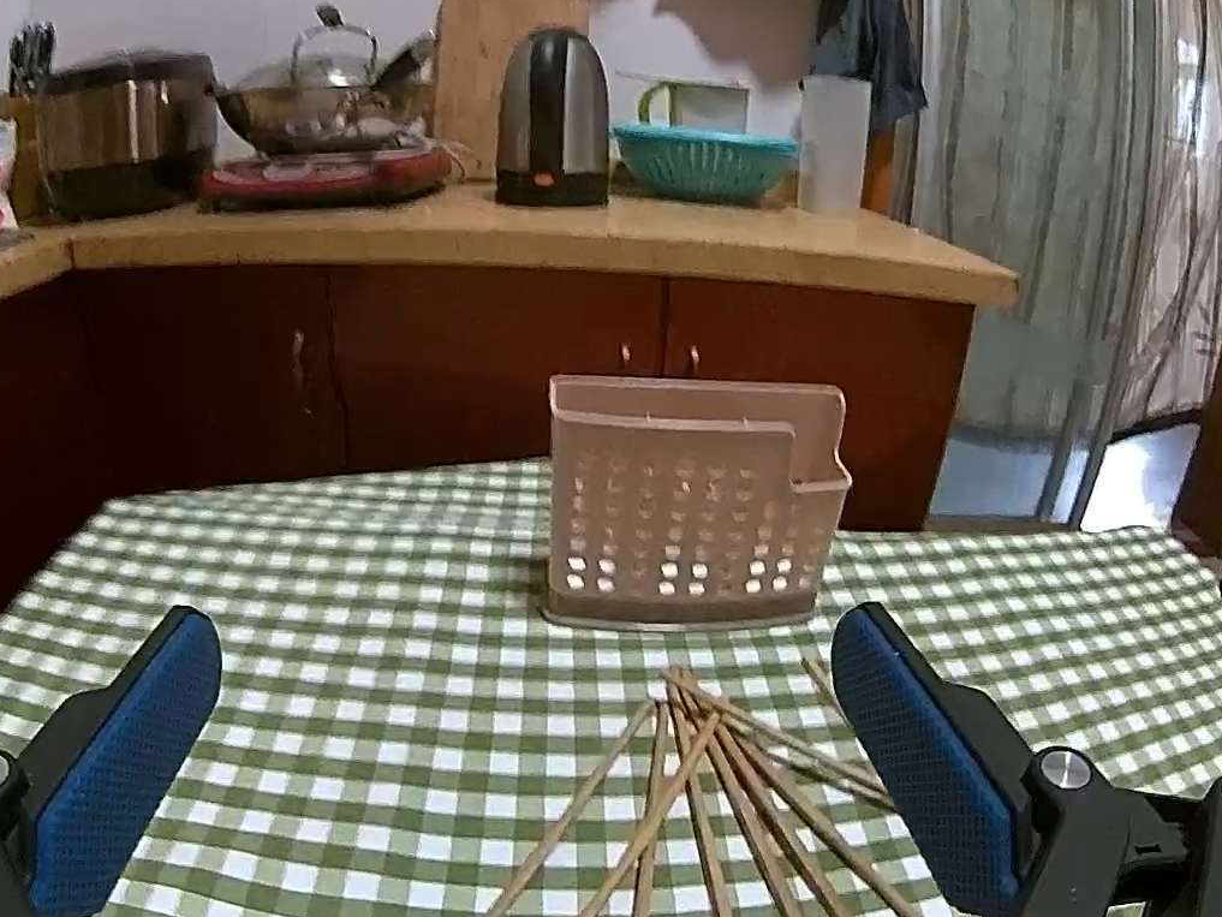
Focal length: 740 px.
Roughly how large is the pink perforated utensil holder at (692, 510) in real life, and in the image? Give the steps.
True span ≈ 15.6 cm
Opposite edges: (696, 625), (701, 381)
Span in pixels = sqrt((701 - 696)^2 + (625 - 381)^2) = 244 px
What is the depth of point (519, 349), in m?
0.80
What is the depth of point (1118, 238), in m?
1.33
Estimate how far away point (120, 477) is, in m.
0.91
